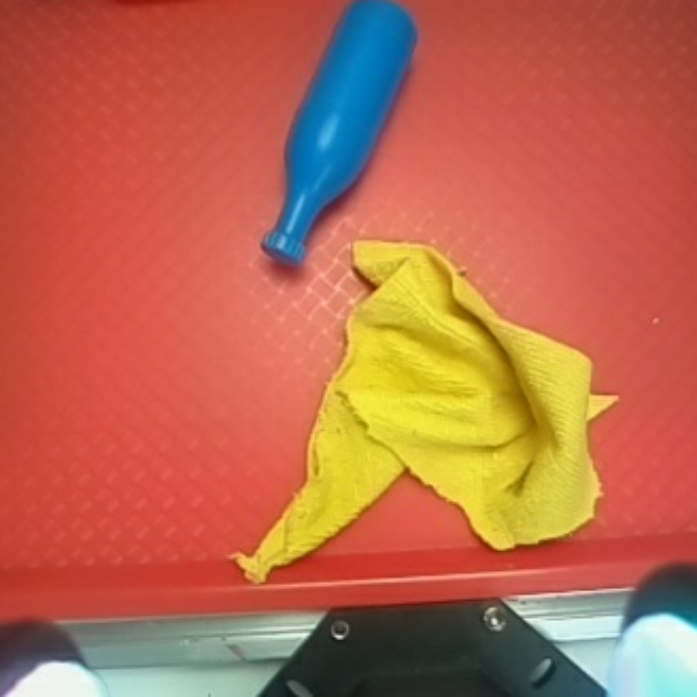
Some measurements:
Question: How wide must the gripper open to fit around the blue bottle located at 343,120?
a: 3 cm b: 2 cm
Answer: a: 3 cm

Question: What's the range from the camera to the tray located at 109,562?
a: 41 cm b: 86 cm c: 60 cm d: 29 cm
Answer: d: 29 cm

